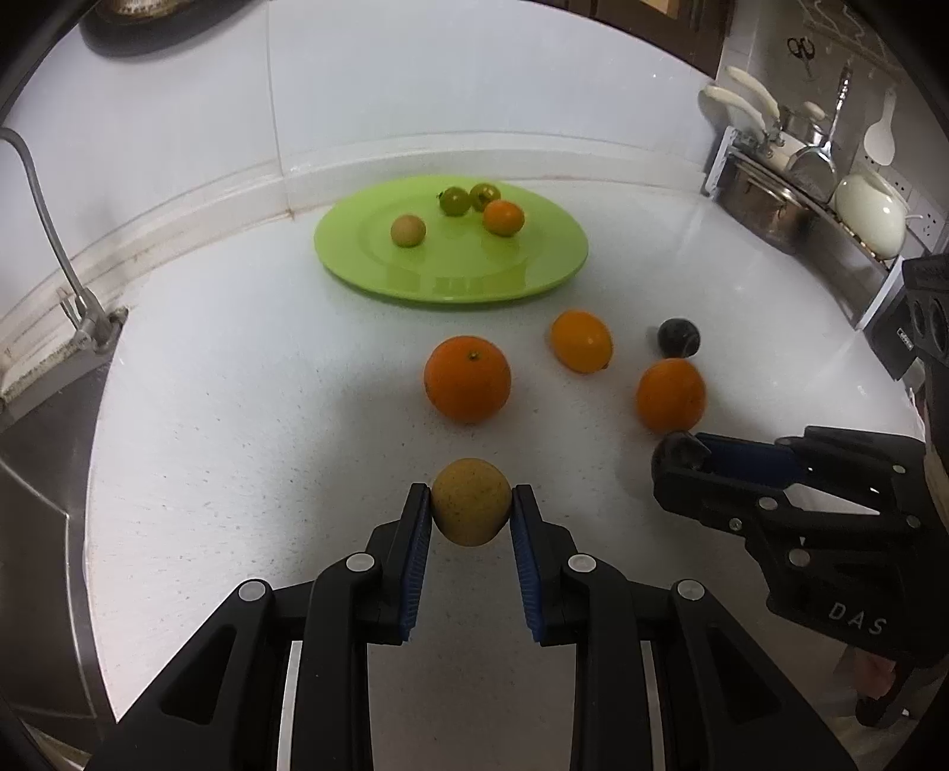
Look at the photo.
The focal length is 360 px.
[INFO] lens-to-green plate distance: 25.0 centimeters
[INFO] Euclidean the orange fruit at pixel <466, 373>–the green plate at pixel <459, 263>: 12.9 centimeters
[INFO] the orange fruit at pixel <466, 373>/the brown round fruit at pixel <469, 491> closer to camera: the brown round fruit
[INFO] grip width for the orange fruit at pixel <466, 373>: 4.0 centimeters
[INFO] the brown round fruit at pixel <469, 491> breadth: 2.4 centimeters
